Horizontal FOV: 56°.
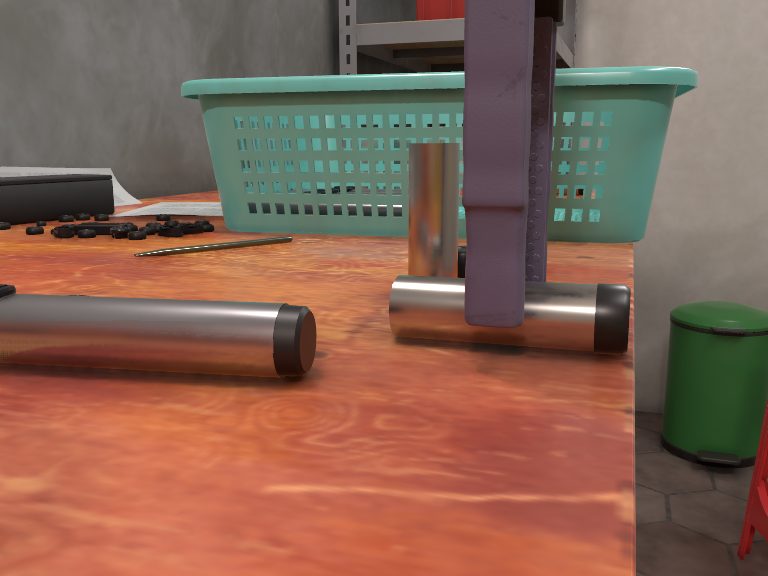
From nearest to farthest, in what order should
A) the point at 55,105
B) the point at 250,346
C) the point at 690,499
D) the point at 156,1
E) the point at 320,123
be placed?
the point at 250,346
the point at 320,123
the point at 55,105
the point at 156,1
the point at 690,499

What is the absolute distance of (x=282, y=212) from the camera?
58.5 centimetres

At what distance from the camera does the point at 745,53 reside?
1915 millimetres

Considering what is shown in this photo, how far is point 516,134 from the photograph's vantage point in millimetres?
206

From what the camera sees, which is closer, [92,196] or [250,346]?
[250,346]

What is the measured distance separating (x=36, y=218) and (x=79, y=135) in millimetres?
217

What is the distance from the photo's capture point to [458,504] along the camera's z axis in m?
0.143

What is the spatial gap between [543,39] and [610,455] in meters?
0.159

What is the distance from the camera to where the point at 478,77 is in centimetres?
20.6

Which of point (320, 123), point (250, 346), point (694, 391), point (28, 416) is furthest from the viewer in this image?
point (694, 391)

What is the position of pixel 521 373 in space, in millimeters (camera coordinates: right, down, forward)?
(43, 26, 224)

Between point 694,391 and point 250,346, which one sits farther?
point 694,391

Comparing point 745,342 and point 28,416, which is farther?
point 745,342

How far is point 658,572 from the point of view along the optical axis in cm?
135.8

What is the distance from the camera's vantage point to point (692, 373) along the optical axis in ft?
5.891

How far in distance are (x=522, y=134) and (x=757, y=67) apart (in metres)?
2.024

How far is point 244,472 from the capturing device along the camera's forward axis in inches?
6.19

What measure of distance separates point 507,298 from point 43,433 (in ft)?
0.431

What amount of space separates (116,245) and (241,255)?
0.359ft

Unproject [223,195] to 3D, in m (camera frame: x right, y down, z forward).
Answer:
(-0.130, -0.075, 0.586)

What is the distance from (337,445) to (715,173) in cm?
206.9

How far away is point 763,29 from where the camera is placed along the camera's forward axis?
1.892 metres

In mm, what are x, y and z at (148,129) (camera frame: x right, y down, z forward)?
(-311, -210, 959)
